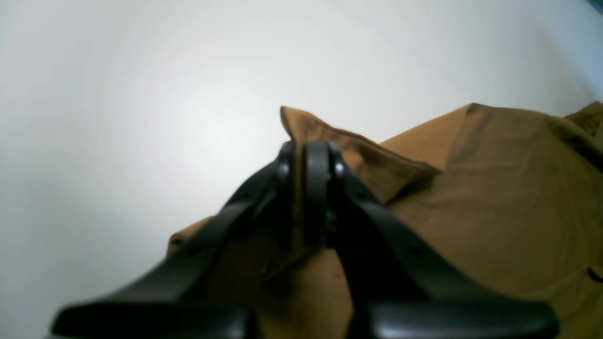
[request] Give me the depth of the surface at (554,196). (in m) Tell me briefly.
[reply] The distance between the lens and the surface at (554,196) is 0.240 meters.
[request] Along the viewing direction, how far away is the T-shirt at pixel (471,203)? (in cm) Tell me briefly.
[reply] Looking through the camera, the T-shirt at pixel (471,203) is about 20.8 centimeters away.
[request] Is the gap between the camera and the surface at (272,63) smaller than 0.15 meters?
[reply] Nope.
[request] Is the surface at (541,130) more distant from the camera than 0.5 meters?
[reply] Nope.
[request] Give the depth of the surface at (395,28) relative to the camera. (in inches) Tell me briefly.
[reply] Relative to the camera, the surface at (395,28) sits at a depth of 10.2 inches.
